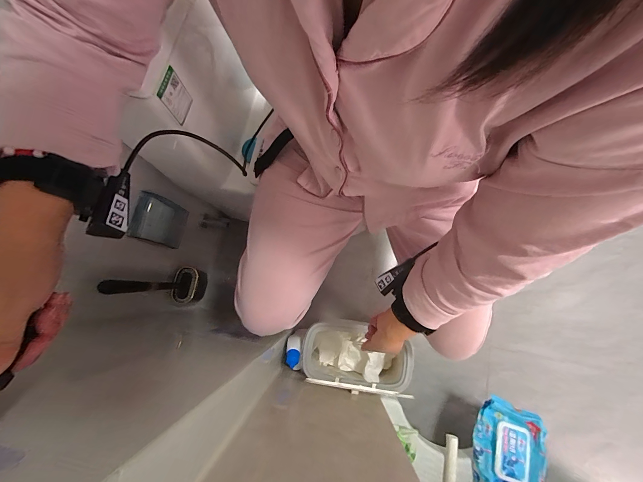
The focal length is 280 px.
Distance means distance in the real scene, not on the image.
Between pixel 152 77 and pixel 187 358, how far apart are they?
0.674 metres

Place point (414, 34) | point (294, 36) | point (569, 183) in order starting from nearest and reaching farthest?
point (414, 34), point (569, 183), point (294, 36)

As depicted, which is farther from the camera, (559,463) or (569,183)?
(559,463)

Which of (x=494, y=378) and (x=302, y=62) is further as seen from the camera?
(x=494, y=378)

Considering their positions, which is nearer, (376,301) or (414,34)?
(414,34)

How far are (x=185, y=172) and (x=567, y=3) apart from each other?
0.697m

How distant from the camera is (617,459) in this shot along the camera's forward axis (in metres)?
0.803

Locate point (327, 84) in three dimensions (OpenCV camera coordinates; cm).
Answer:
(0.4, -11.3, 20.0)

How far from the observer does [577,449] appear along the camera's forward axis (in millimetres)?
809

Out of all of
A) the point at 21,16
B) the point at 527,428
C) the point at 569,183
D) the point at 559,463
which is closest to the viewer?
the point at 569,183

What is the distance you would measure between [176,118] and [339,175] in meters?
0.241

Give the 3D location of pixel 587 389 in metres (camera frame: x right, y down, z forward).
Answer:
(0.797, 0.447, 0.834)

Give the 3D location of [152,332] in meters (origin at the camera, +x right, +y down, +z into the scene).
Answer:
(-0.415, 0.226, 0.683)

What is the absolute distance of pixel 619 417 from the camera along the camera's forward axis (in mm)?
824

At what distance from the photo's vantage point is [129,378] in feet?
2.054

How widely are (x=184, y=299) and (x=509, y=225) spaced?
0.728m

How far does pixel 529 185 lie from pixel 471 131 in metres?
0.058

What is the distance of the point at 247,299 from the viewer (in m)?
0.423

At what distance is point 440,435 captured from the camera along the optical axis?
79.9 centimetres

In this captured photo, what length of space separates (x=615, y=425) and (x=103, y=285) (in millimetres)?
1360

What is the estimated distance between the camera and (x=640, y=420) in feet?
2.697

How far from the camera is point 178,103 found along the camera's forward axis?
376 mm

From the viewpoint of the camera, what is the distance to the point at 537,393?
0.827 metres
